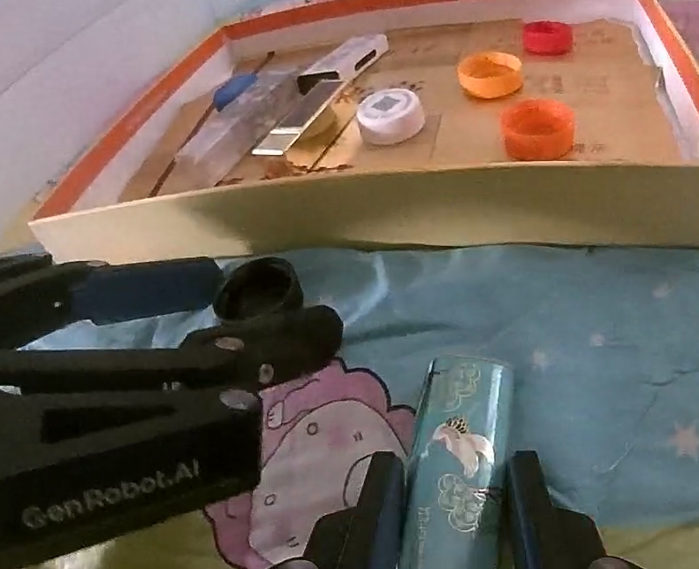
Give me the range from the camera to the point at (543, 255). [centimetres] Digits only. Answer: 16.6
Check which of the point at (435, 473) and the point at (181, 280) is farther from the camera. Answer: point at (181, 280)
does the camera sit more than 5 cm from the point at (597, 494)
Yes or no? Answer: yes
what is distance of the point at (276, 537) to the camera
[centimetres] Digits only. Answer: 12.8
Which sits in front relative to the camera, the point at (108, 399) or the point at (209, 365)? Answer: point at (108, 399)
